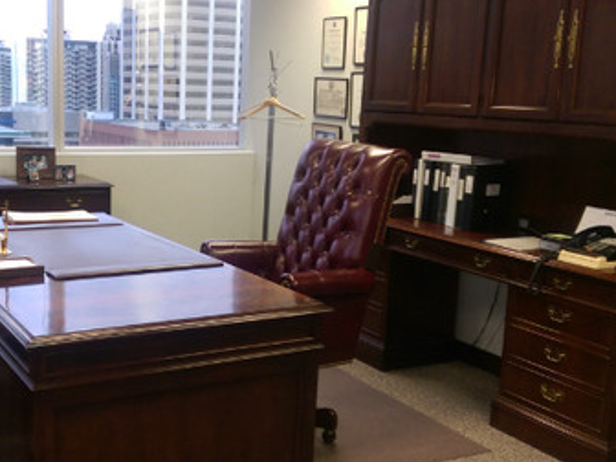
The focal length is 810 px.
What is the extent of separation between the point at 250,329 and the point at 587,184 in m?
2.18

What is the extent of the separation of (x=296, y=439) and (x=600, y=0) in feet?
6.94

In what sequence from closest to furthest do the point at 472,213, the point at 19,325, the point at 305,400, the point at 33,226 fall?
the point at 19,325, the point at 305,400, the point at 33,226, the point at 472,213

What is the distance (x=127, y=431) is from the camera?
7.06ft

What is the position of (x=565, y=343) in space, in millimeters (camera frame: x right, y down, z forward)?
(1013, 449, 3370)

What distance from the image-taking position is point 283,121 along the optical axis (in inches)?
231

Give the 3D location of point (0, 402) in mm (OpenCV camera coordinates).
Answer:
(-906, 508, 2303)

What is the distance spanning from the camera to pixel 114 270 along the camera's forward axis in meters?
2.62

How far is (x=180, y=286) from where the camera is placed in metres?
2.50

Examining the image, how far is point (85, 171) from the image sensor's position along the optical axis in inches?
221

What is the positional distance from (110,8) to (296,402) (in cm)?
420

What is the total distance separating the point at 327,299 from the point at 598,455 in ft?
3.96

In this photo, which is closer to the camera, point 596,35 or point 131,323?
point 131,323

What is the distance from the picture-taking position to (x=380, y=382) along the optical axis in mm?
4163

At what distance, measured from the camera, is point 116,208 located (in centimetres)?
577

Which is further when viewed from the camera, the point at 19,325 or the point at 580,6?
the point at 580,6

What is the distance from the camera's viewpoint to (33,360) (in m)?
1.94

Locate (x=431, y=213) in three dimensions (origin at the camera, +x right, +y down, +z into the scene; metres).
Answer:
(0.62, -0.09, 4.26)

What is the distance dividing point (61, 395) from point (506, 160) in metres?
2.89

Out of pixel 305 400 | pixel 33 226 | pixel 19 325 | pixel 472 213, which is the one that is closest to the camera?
pixel 19 325

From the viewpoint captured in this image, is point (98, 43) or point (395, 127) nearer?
point (395, 127)

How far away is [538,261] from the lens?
3397mm

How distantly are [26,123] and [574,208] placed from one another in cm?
364
